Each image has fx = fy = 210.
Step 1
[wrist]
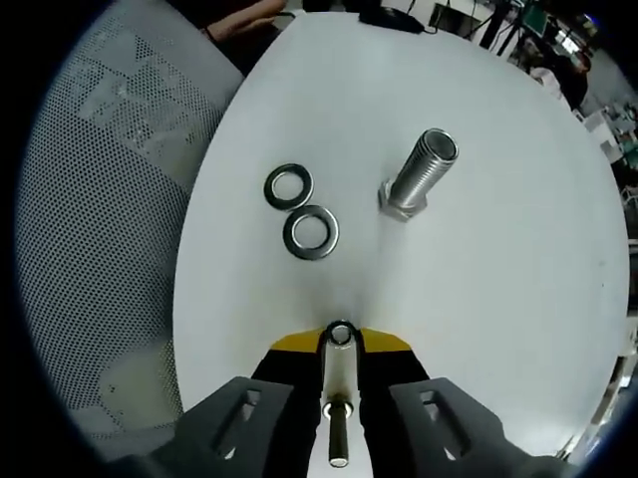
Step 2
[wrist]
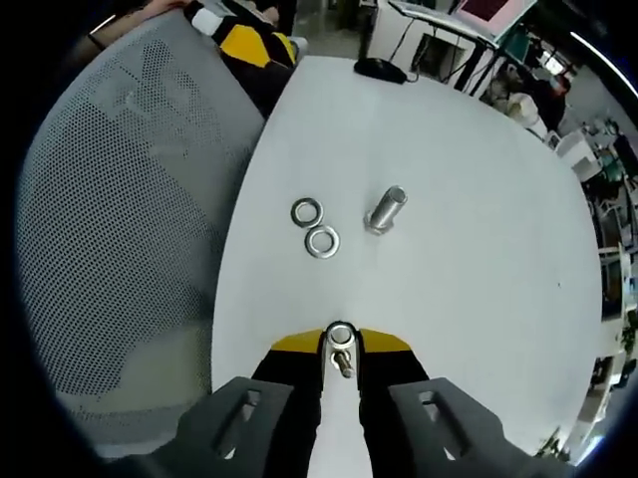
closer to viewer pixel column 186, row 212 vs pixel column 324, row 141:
pixel column 186, row 212
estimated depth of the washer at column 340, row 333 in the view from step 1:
0.13 m
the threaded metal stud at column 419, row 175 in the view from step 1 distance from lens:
0.09 m
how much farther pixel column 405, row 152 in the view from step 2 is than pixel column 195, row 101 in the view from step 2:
0.11 m
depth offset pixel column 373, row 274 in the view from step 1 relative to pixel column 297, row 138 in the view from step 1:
-0.02 m
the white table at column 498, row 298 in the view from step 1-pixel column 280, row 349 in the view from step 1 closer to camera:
pixel column 280, row 349 in the view from step 1
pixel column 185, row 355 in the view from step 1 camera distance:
0.12 m
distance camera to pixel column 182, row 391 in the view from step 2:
0.15 m
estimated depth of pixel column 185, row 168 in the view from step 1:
0.16 m
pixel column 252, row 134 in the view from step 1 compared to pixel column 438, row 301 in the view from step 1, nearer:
pixel column 438, row 301 in the view from step 1
